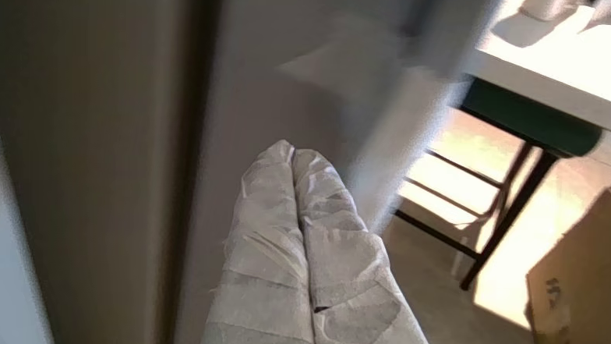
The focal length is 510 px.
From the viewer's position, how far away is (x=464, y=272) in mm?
1535

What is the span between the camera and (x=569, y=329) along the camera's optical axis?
4.226 ft

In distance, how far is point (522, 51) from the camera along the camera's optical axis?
2.678 ft

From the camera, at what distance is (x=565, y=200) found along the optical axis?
1.837m

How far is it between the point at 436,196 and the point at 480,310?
1.353 feet

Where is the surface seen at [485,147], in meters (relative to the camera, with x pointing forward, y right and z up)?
(1.971, 0.651, 0.087)

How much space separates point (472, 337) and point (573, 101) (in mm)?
813

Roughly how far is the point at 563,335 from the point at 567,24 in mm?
777

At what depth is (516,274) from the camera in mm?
1570

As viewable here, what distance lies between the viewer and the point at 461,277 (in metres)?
1.520

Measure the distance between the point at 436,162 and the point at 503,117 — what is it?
2.165 feet

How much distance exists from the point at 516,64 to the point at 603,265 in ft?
2.322

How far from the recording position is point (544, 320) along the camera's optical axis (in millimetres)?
1402

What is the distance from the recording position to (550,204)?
180.9 centimetres

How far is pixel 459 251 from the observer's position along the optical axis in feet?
5.194

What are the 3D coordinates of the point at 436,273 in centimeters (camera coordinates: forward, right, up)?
(150.8, 36.8, -29.3)

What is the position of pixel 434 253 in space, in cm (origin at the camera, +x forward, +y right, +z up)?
(156.1, 37.6, -24.3)
